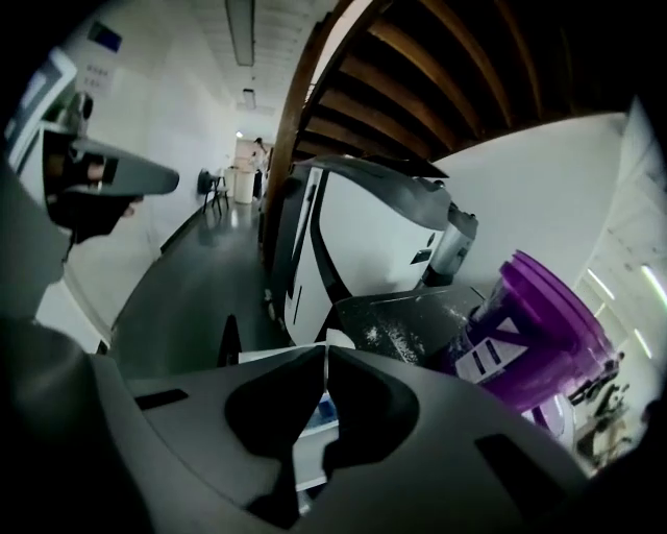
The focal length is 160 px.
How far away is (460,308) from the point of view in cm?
29.8

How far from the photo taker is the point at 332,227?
0.47 metres

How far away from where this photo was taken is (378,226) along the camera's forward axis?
385 millimetres

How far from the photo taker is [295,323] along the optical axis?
0.70 meters

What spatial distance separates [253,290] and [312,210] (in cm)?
103.0

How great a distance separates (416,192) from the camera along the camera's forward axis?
0.35 m

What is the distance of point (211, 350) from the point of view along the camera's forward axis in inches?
30.08

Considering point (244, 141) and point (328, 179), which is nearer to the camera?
point (328, 179)

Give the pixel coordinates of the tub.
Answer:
[522,323]

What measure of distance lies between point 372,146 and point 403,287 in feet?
4.53

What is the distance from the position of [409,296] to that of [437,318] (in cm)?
6.6

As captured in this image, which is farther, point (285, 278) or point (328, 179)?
point (285, 278)

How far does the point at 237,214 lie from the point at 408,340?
3.23 m

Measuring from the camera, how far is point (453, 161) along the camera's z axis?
1040mm

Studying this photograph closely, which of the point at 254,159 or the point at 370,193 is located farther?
the point at 254,159

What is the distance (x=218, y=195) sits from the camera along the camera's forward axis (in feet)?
8.27

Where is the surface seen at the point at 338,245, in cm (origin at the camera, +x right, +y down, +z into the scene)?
(2.6, -7.6, 46.7)

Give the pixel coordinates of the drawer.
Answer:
[313, 417]

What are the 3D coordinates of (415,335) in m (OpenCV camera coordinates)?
(0.125, 0.094, 0.203)
